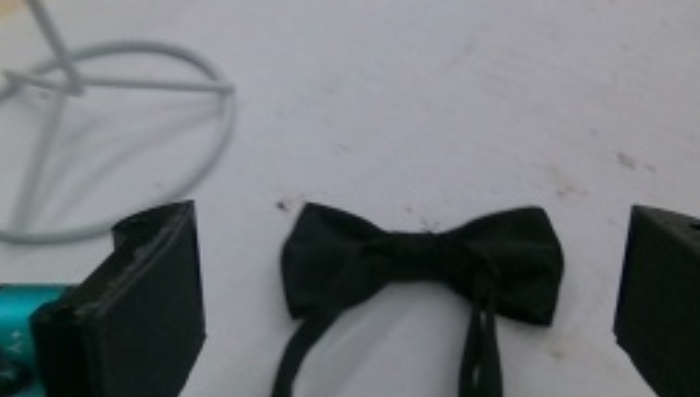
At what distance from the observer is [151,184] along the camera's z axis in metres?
0.263

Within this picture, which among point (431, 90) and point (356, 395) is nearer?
point (356, 395)

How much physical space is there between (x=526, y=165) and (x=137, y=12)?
24.5 cm

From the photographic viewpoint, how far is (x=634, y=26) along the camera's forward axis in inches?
12.51

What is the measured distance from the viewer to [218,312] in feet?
0.717

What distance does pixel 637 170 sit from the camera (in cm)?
25.1

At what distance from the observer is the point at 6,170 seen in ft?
0.906

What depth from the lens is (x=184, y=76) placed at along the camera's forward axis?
0.314 metres

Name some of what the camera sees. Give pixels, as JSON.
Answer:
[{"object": "bow tie", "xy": [426, 259]}]

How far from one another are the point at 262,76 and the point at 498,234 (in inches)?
6.02

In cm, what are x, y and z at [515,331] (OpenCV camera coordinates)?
(5.6, 4.6, 20.5)

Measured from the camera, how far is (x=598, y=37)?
0.314 m

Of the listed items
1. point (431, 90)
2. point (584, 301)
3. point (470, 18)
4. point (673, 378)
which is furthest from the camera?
point (470, 18)

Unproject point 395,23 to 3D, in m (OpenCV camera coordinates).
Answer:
(0.025, -0.096, 0.333)

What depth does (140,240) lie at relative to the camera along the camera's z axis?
0.088 metres

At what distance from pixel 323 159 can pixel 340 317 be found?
8.1 cm

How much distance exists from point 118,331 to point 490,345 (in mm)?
148

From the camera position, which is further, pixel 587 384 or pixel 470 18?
pixel 470 18
